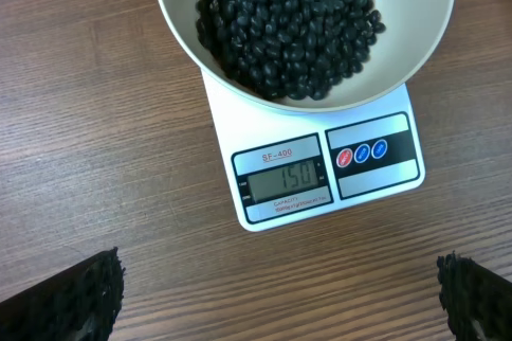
If we only count the gripper's forward direction, how far is the display located at (275, 182) from the fingertips, in inches?
Answer: roughly 6.0 inches
Looking at this frame, should the TCP go left to align with the scale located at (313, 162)? True or false?
Answer: false
Looking at this frame, should the TCP go left to align with the display located at (275, 182)? True or false?
Answer: true
